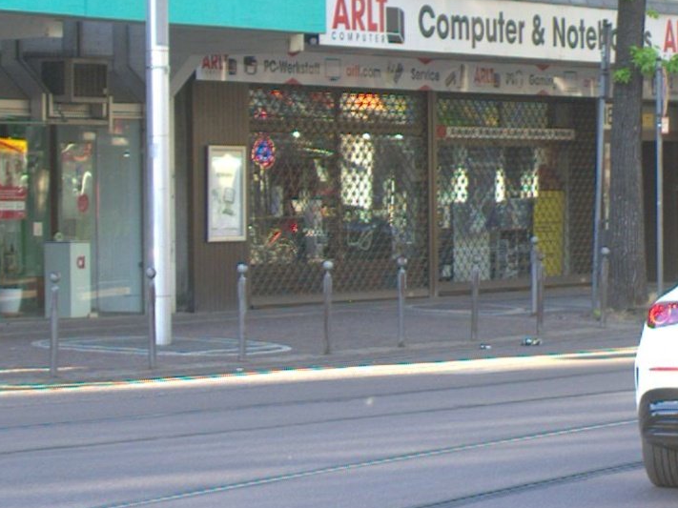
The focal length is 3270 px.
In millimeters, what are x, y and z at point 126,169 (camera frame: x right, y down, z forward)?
(-2515, -998, 38612)

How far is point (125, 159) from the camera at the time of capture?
39343mm

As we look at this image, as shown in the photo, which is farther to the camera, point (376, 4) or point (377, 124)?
point (377, 124)

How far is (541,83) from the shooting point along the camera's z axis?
45.9 metres

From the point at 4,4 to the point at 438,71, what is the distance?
12.1m

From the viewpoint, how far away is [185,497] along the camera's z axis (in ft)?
53.8

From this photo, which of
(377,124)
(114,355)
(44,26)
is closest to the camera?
(114,355)

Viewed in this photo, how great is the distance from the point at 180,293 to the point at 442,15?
8.03 meters

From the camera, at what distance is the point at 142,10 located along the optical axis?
3435cm

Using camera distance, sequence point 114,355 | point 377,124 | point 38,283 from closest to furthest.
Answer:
point 114,355 → point 38,283 → point 377,124

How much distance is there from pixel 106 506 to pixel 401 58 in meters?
27.2

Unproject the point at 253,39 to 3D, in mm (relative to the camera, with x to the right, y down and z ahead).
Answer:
(-1009, -2509, 38507)

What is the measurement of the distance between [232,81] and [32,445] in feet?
64.3

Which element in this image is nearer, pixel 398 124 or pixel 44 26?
pixel 44 26

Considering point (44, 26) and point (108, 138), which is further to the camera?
point (108, 138)

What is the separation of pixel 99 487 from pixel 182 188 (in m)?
16.5

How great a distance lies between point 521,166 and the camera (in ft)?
151

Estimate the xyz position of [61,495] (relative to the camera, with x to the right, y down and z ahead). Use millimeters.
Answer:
(-1394, 1202, 16399)

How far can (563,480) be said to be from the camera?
56.4 ft

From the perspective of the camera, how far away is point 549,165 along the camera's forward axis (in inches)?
1951

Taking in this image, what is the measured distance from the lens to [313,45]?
38091 mm

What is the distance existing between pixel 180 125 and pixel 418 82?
10.3 metres

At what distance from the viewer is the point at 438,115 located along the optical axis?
1725 inches
